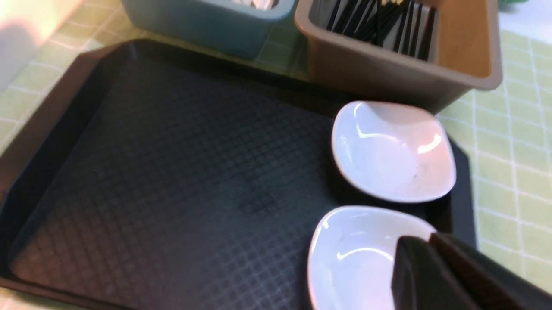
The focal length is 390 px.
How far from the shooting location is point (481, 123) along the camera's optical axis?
1.611 feet

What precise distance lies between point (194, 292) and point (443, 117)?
360 millimetres

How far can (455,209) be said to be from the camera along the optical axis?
1.214ft

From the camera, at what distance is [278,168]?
0.406 metres

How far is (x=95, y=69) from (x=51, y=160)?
0.357 ft

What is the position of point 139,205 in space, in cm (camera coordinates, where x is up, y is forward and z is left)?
(-4.0, 36.4, 13.3)

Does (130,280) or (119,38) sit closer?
(130,280)

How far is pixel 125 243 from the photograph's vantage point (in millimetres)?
342

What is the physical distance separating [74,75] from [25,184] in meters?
0.123

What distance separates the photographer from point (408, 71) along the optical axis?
0.410 m

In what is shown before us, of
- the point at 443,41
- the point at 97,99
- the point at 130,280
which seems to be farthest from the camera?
the point at 443,41

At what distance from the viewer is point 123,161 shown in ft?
1.268

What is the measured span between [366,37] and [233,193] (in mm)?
310

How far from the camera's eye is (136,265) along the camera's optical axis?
0.333 meters

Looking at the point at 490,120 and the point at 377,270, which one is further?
the point at 490,120

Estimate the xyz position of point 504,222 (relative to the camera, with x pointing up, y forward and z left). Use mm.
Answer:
(-63, 408, -230)

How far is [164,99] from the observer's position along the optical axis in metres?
0.436

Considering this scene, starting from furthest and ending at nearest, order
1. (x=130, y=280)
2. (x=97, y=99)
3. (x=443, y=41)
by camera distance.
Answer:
1. (x=443, y=41)
2. (x=97, y=99)
3. (x=130, y=280)

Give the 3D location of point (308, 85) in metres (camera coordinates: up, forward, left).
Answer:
(0.091, 0.461, -0.030)

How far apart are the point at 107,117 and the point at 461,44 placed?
0.424 m

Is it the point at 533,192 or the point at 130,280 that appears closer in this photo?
the point at 130,280

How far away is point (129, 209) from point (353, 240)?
0.209 meters

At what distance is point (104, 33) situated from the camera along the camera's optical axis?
1.579 feet
